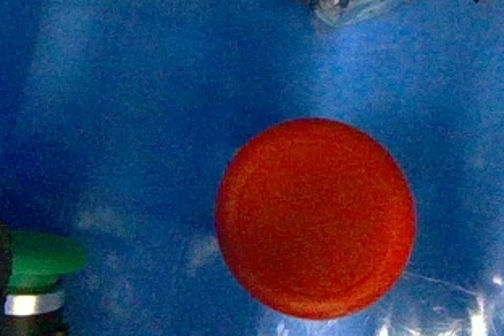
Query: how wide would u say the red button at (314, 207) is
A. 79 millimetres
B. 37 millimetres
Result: B
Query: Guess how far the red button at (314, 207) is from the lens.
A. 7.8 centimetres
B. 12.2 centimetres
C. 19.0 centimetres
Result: B
